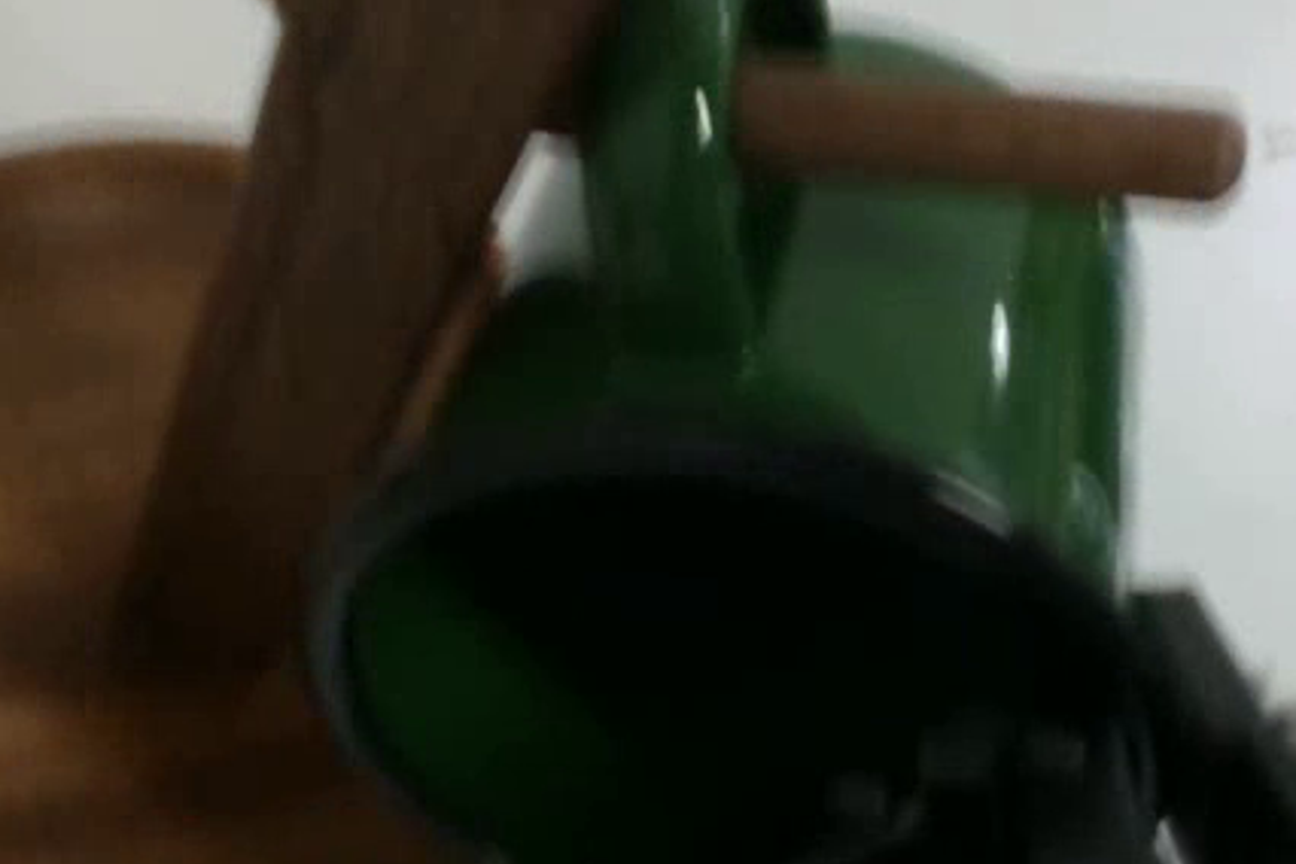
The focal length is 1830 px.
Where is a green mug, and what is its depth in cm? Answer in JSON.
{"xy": [759, 588], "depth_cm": 21.6}
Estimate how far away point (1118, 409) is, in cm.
19.1
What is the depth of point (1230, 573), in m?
0.37
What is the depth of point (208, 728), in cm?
26.0
